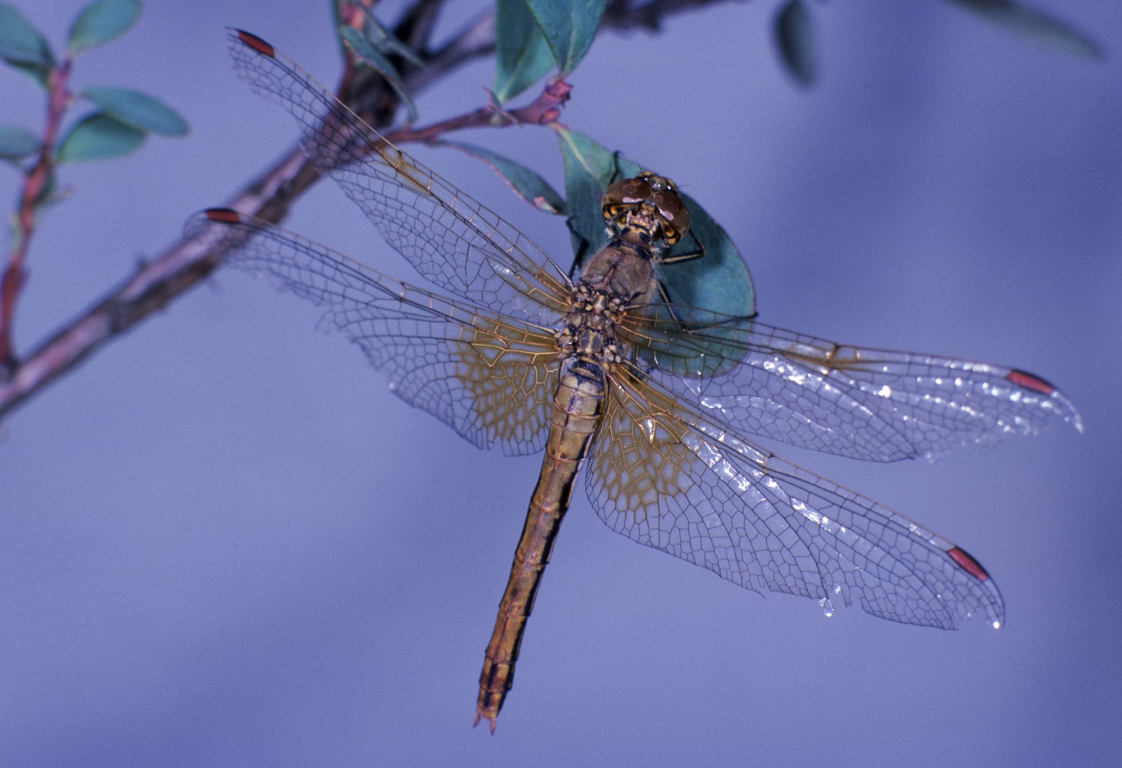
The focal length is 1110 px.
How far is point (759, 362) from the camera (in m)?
0.07
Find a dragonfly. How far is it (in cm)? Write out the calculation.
Position in the image: (631, 387)
Edge pixels: (201, 212), (1002, 603)
Apparent size = √((1002 − 201)² + (603 − 212)²) = 891 px
Actual size ≈ 5.3 cm
Depth = focal length × actual size / apparent size = 1110 × 5.3 / 891 = 6.6 cm
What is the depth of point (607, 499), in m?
0.07
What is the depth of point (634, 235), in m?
0.07
